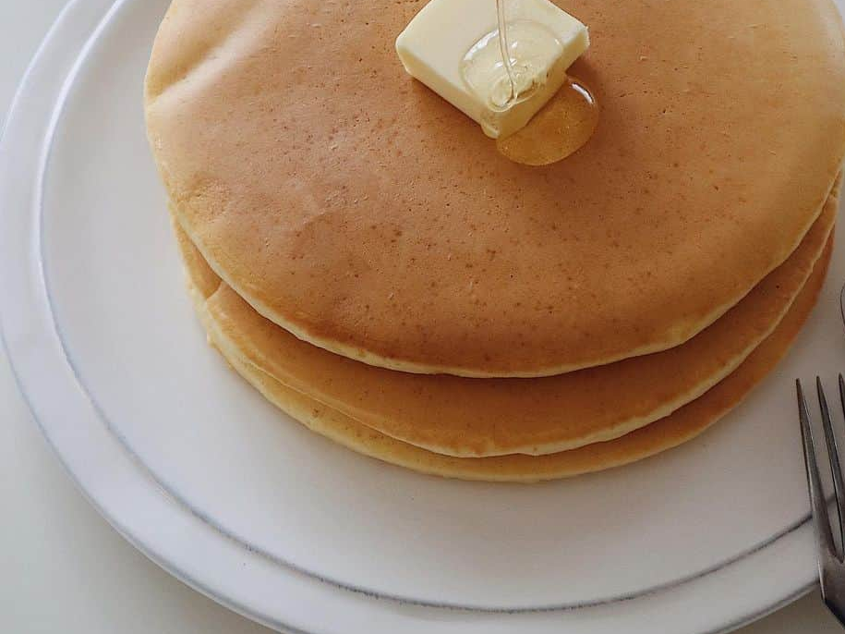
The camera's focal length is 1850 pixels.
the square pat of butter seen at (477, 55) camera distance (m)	0.397
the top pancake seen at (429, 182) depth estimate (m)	0.389
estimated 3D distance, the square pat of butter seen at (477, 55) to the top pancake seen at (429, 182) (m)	0.030
